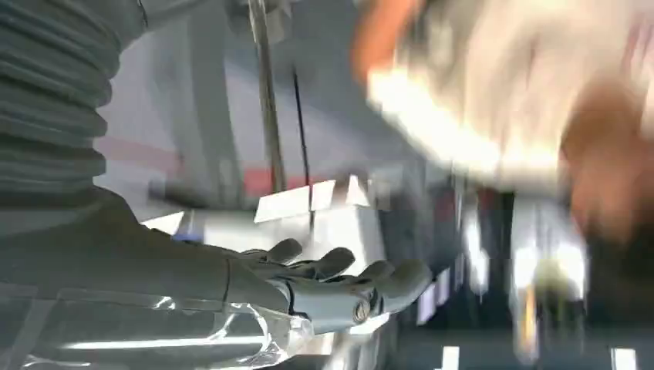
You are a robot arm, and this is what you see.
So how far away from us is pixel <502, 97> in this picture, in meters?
Looks like 0.630 m.

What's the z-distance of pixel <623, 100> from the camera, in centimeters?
The camera is 57.6 cm from pixel <623, 100>.

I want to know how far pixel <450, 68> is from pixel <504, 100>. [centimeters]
About 11.9 cm apart.

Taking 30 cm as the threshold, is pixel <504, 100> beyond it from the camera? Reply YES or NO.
YES

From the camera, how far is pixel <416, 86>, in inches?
It's 25.5 in away.

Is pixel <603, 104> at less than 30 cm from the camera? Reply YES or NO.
NO

